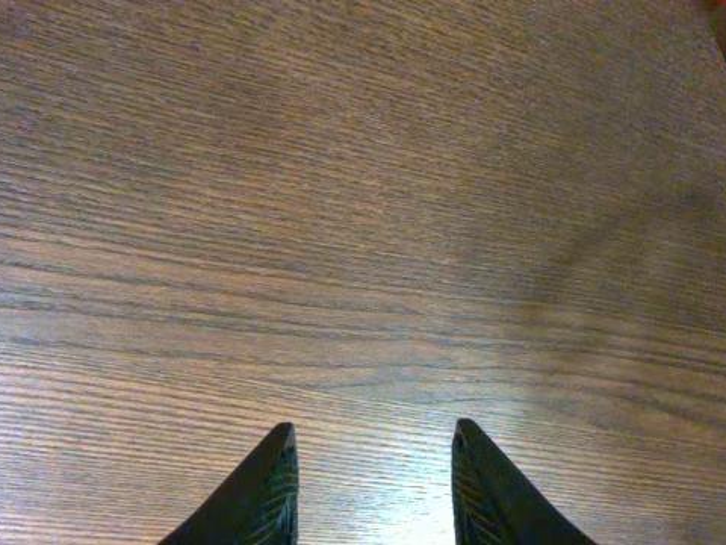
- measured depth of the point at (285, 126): 14.3 centimeters
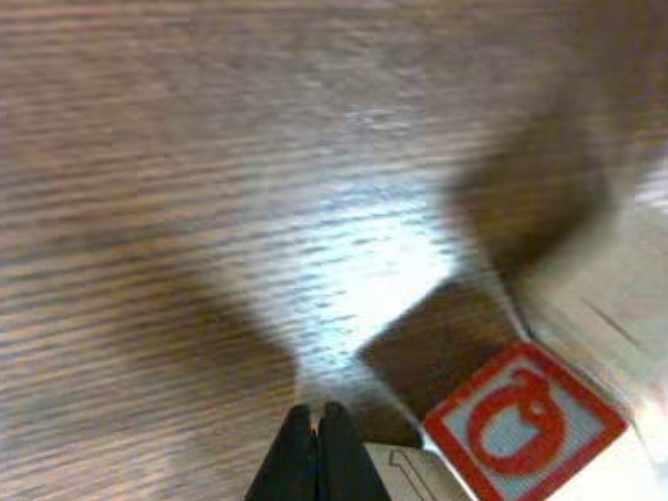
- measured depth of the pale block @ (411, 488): 10.5 centimeters
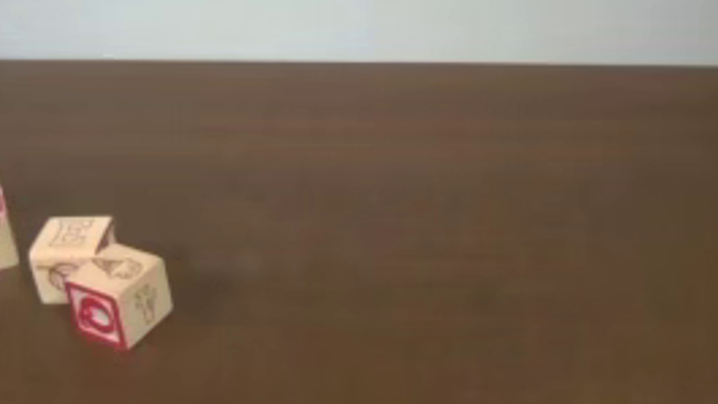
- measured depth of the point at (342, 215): 46.6 centimeters
